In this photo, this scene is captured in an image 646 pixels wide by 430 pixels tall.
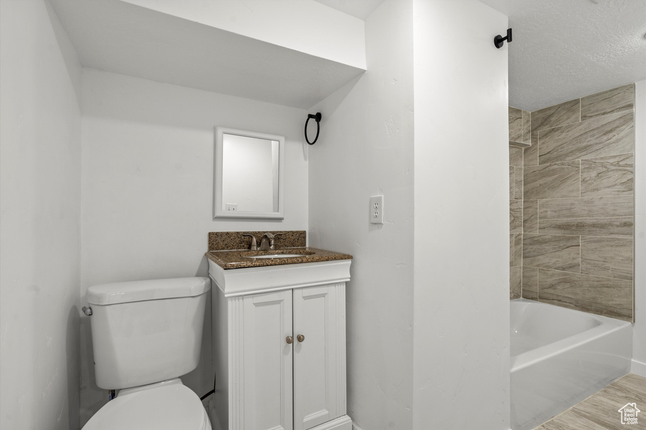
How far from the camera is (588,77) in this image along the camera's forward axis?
2.25 metres

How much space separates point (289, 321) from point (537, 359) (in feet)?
4.54

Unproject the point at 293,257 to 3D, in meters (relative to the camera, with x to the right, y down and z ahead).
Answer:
(-0.14, 0.20, 1.52)

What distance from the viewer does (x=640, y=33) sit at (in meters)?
1.73

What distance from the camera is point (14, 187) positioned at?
3.02 feet

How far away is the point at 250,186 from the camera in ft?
6.63

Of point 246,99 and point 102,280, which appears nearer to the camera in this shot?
point 102,280

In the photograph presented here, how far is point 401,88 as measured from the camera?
54.7 inches

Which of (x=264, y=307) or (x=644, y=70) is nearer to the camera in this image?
(x=264, y=307)

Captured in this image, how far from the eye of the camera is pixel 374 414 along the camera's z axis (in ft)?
5.08

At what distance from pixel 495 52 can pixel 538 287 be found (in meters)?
2.26

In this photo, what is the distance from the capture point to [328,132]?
1.96 metres

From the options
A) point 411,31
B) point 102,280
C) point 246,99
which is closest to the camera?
point 411,31

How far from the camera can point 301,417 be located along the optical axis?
1.57 meters

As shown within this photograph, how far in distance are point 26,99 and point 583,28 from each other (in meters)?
2.47

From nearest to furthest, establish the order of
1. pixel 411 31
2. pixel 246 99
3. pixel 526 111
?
pixel 411 31
pixel 246 99
pixel 526 111

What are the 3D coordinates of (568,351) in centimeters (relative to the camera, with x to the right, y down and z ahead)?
(148, 82, 191)

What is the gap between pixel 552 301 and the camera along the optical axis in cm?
279

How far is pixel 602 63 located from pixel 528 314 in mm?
2017

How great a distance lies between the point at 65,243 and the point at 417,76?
5.45ft

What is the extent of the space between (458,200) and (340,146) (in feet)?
2.35

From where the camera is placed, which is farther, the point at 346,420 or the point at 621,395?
the point at 621,395

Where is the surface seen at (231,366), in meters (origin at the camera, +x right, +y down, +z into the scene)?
(-0.41, 0.68, 1.41)
